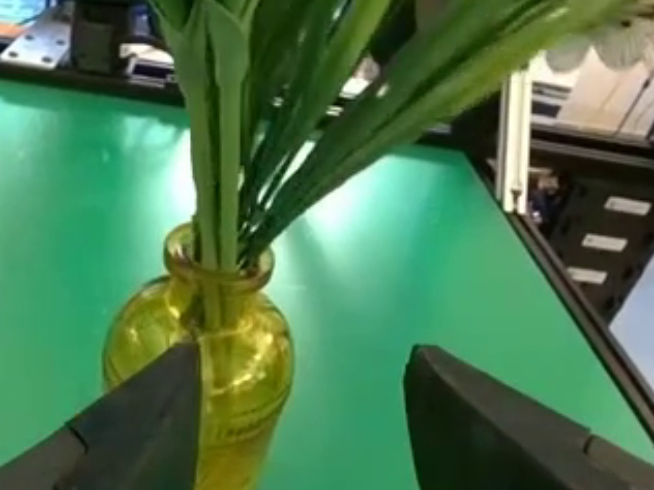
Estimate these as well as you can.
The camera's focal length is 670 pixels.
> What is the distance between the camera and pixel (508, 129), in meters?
That's 0.633 meters.
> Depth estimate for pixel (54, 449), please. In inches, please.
About 2.7 inches.
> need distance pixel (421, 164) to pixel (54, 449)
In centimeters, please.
approx 65.1 centimeters
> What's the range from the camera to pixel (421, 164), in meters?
I'd estimate 0.699 meters.
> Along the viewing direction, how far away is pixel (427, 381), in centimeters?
9.7 centimeters from the camera.
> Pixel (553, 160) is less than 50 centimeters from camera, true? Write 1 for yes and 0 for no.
0
